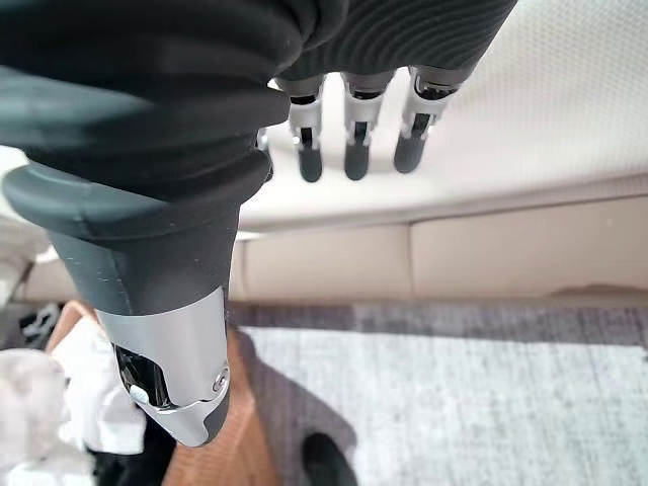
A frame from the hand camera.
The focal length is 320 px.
1. which is nearer, the spot at pixel <601, 66> or the spot at pixel <440, 178>
the spot at pixel <601, 66>
2. Give me the depth of the spot at pixel <594, 399>. (Unit: inches)
approx. 17.8 in
3. Judging from the image, how far is the spot at pixel <601, 66> from the spot at pixel <237, 184> in inches?
approx. 10.6 in
4. What's the distance from my viewpoint to the spot at pixel <531, 109> in inches?
approx. 9.1 in
